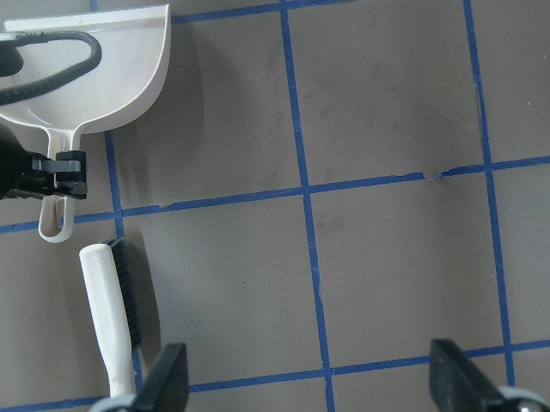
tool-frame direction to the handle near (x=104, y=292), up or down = down
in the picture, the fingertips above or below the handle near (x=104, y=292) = below
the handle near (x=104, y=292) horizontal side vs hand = left
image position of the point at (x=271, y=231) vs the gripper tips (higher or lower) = higher
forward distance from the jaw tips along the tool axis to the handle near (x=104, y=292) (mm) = 297
